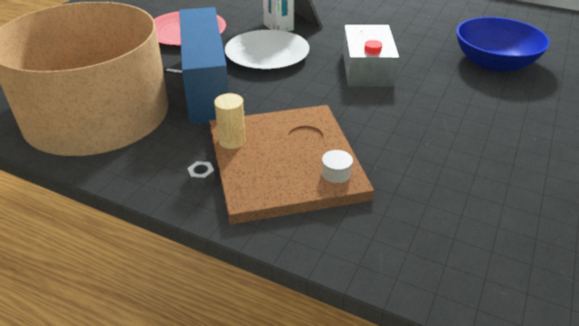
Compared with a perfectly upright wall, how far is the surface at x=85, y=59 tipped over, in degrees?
1°
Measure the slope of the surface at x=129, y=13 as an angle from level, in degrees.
90°
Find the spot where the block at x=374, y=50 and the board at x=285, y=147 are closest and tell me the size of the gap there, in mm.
97 millimetres
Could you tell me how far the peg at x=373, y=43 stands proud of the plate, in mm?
12 millimetres
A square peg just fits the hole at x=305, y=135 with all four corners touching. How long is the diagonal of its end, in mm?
53 millimetres
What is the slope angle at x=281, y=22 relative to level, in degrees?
90°
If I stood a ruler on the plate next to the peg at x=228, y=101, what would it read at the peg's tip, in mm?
68 millimetres
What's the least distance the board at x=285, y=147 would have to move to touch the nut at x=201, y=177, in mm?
8 millimetres
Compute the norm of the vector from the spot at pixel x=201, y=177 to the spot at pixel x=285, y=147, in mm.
131 millimetres
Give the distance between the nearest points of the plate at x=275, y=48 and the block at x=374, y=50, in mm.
67 millimetres
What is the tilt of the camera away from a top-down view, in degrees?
51°
